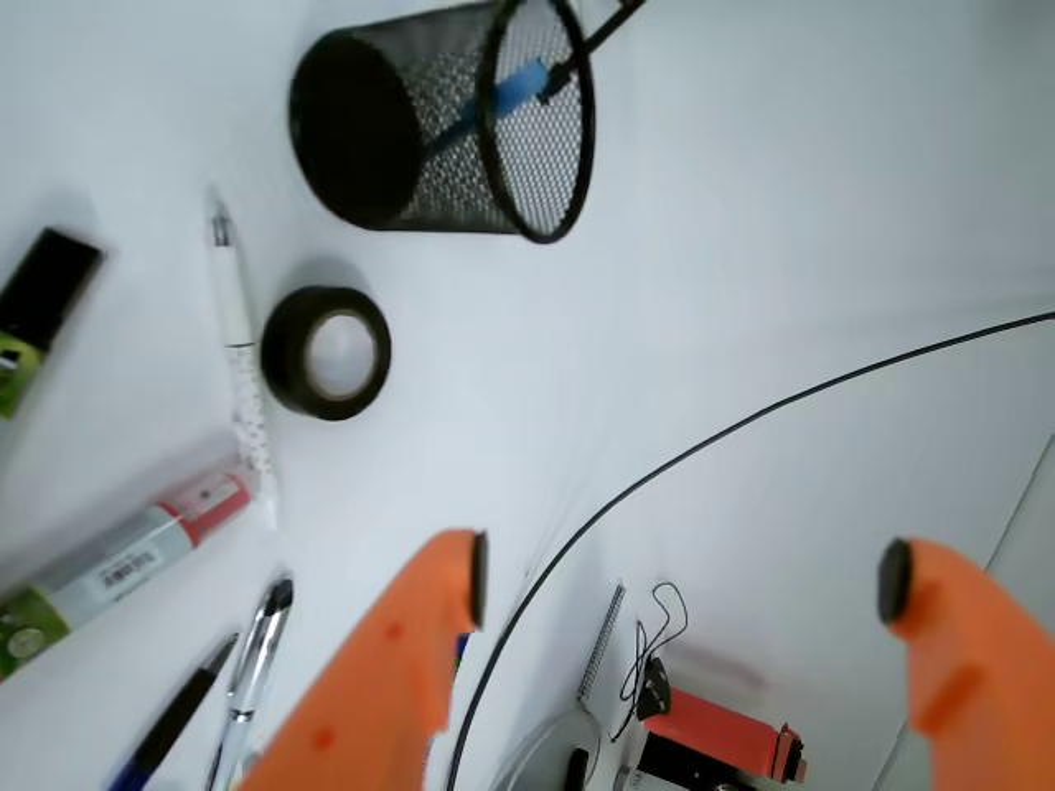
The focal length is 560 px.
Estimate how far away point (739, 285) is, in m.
0.604
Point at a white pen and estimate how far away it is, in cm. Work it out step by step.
Pixel: (241, 355)
Edge pixels: (218, 201), (262, 501)
Size in pixels = sqrt((262 - 218)**2 + (501 - 201)**2) = 303 px
Actual size ~ 12.5 cm
Depth = focal length * actual size / size in pixels = 560 * 12.5 / 303 = 23.1 cm
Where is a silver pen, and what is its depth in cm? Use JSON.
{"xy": [253, 651], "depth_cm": 25.9}
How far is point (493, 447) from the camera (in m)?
0.425
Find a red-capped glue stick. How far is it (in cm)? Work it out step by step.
Pixel: (124, 556)
Edge pixels: (99, 537), (134, 589)
Size in pixels = sqrt((134 - 99)**2 + (589 - 537)**2) = 63 px
Actual size ~ 2.2 cm
Depth = focal length * actual size / size in pixels = 560 * 2.2 / 63 = 19.6 cm
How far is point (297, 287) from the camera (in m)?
0.253
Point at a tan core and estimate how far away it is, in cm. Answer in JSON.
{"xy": [325, 351], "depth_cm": 25.4}
